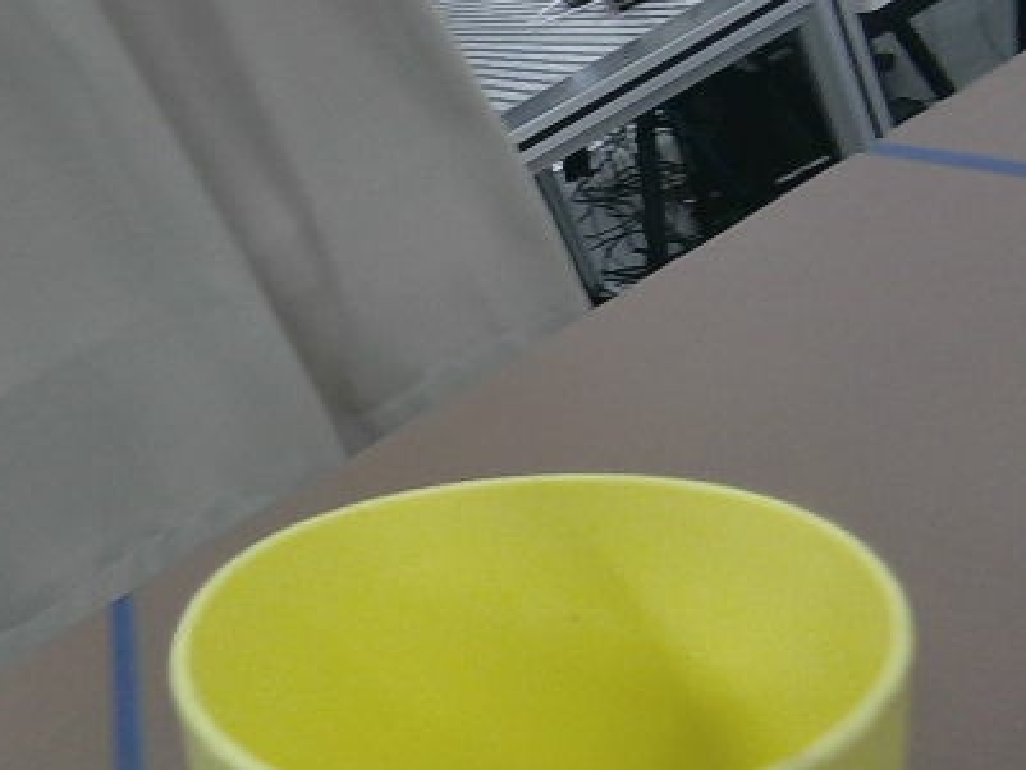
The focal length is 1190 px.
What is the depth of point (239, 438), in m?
0.701
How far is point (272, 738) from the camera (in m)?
0.134
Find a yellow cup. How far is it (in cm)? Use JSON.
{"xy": [576, 684], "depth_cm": 16.0}
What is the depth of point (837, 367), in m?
0.441
